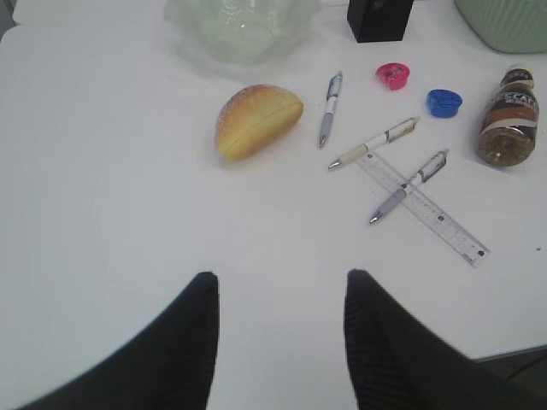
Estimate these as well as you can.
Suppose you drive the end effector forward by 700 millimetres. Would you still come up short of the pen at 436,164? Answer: nope
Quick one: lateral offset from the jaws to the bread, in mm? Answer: left by 17
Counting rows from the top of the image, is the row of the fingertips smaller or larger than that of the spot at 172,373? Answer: smaller
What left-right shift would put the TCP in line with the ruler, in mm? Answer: right by 158
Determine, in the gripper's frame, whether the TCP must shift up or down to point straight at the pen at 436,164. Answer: down
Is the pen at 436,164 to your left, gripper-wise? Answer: nope
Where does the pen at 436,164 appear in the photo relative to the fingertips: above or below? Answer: above
